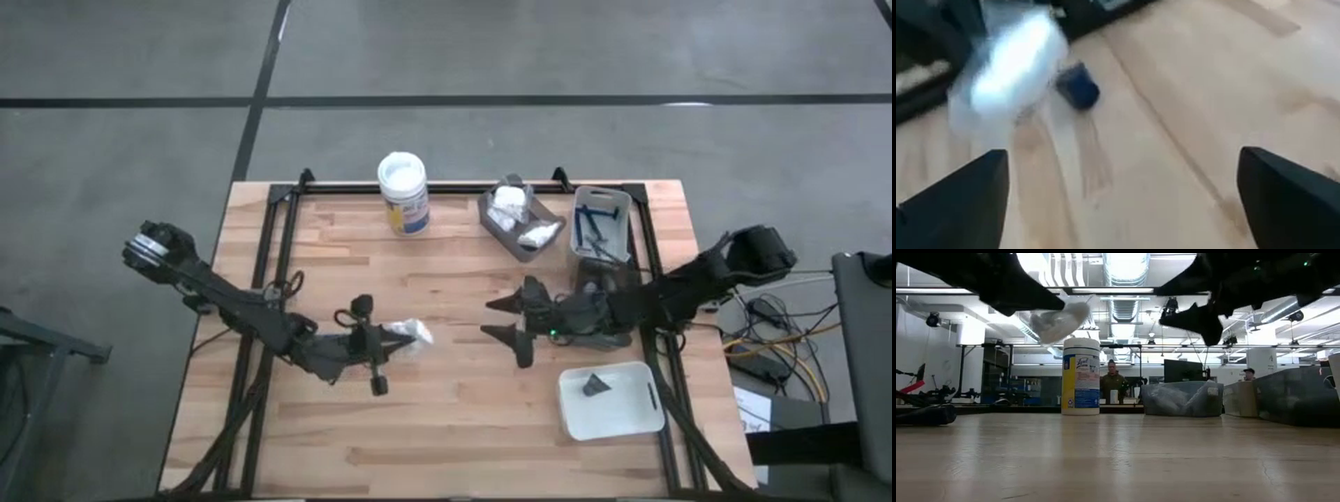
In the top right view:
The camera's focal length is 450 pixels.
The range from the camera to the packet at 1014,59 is 21cm.
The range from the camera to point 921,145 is 52cm.
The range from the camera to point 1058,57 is 22cm.
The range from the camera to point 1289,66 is 40cm.
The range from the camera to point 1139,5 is 59cm.
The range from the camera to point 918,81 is 63cm.
